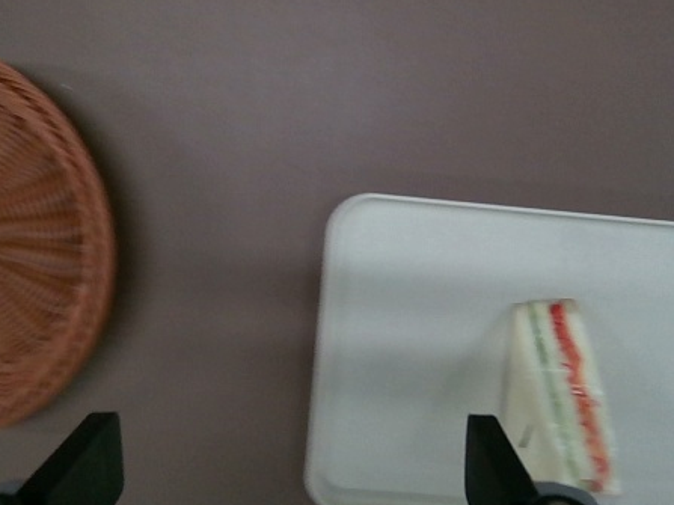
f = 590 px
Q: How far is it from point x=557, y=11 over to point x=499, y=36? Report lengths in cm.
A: 4.7
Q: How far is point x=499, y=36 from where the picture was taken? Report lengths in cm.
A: 43.6
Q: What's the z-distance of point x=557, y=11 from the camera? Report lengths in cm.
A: 43.2
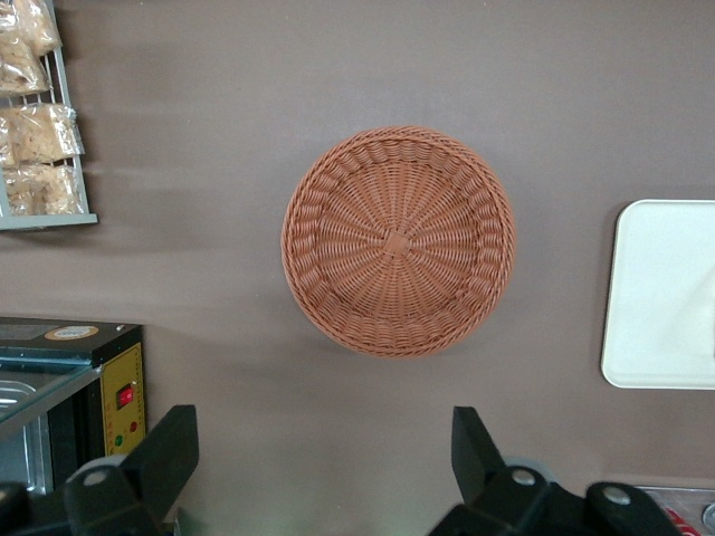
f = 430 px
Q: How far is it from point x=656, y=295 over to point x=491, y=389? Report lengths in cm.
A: 26.2
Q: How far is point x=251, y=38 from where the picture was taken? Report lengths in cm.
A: 56.4
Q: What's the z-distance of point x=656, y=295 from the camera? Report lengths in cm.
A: 59.7
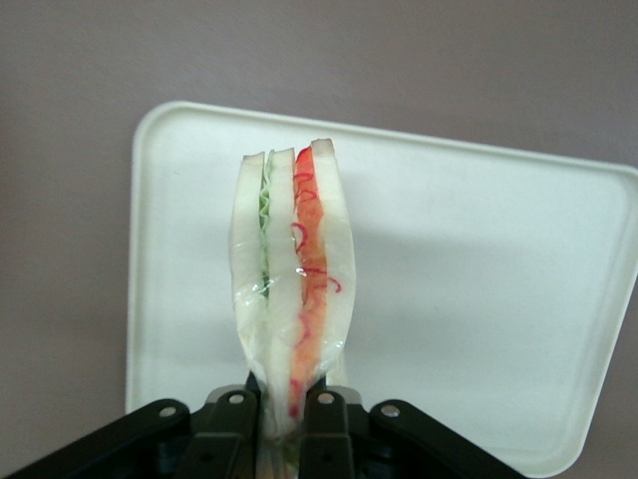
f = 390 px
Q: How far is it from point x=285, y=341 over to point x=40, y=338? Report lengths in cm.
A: 26.7
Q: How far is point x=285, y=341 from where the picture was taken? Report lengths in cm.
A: 13.3
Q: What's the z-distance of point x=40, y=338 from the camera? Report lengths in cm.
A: 29.8
